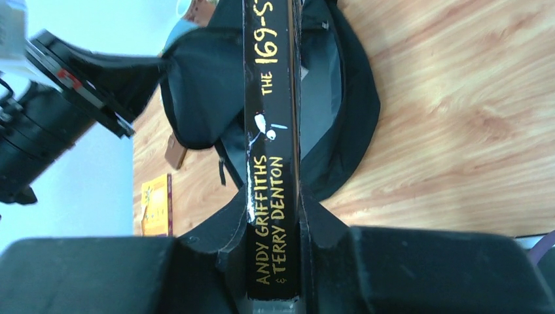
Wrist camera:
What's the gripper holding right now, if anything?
a black book, spine up
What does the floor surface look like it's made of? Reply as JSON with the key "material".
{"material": "wood"}
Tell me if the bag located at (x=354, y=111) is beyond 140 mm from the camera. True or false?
True.
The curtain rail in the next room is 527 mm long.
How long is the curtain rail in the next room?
527 mm
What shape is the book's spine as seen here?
It's a long, narrow rectangle.
